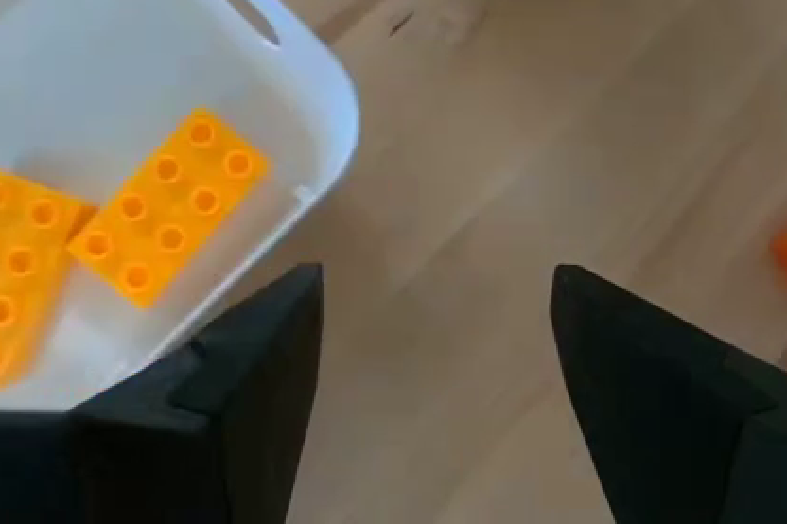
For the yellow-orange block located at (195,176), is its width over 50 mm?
no

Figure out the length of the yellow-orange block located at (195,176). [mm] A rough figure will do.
62 mm

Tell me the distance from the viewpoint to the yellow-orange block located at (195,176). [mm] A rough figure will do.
204 mm

